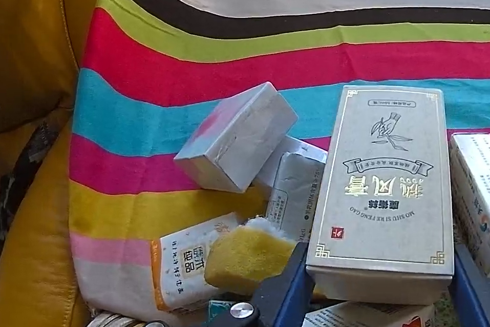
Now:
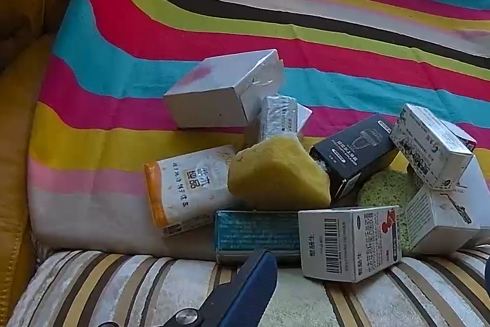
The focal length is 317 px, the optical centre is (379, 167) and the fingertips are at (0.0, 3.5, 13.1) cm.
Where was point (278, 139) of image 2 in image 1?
[240, 233]
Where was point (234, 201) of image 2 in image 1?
[223, 292]
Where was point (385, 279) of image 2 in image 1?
out of view
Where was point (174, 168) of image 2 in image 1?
[173, 248]
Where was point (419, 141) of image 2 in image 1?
[467, 204]
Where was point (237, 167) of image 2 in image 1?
[208, 264]
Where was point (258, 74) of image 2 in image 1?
[243, 126]
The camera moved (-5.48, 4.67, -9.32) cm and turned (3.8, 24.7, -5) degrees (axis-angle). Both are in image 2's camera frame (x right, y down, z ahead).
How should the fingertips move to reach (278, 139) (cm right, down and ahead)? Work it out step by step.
Same point in image 1: (240, 233)
Lens distortion: significant, but it mostly cancels in the depth
Corrected for the turn = (240, 233) rotated by (-3.8, -24.7, 5) degrees = (7, 261)
Shift in x = 7 - 278 = -271 px
Pixels from centre = 7 - 379 = -372 px
Depth = (focal length · move right - pixels from centre · move ahead) / shift = (317 · (-5.48) - (-372) · (-9.32)) / (-271) = (-1737.16 - 3467.04) / (-271) = -5204.2 / (-271) = 19.2 cm
Right of the camera ≈ -6.4 cm
Down from the camera ≈ -1.8 cm
Offset = (right, down, depth) - fingertips = (-6.4, -1.8, 19.2) - (0.0, 3.5, 13.1) = (-6.4, -5.3, 6.1) cm
If I closed now, would that point be between the fingertips? no
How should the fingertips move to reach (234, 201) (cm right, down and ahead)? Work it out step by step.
Same point in image 1: (223, 292)
Lens distortion: significant, but it mostly cancels in the depth
Corrected for the turn = (223, 292) rotated by (-3.8, -24.7, 5) degrees = (-43, 351)
Shift in x = -43 - 234 = -277 px
Pixels from centre = -43 - 379 = -422 px
Depth = (focal length · move right - pixels from centre · move ahead) / shift = (317 · (-5.48) - (-422) · (-9.32)) / (-277) = (-1737.16 - 3933.04) / (-277) = -5670.2 / (-277) = 20.5 cm
Right of the camera ≈ -10.2 cm
Down from the camera ≈ 2.4 cm
Offset = (right, down, depth) - fingertips = (-10.2, 2.4, 20.5) - (0.0, 3.5, 13.1) = (-10.2, -1.1, 7.4) cm
If I closed now, would that point be between the fingertips? no
